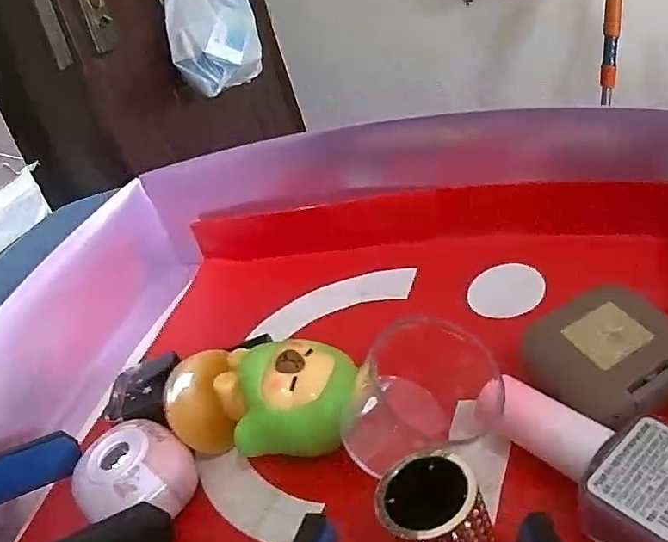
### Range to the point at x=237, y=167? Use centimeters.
27.4 cm

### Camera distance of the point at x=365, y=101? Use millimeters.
1418 mm

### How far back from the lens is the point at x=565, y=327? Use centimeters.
15.8 cm

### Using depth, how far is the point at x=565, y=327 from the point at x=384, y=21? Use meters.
1.267 m

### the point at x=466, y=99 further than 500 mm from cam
Yes

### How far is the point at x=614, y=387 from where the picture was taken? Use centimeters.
13.2 cm

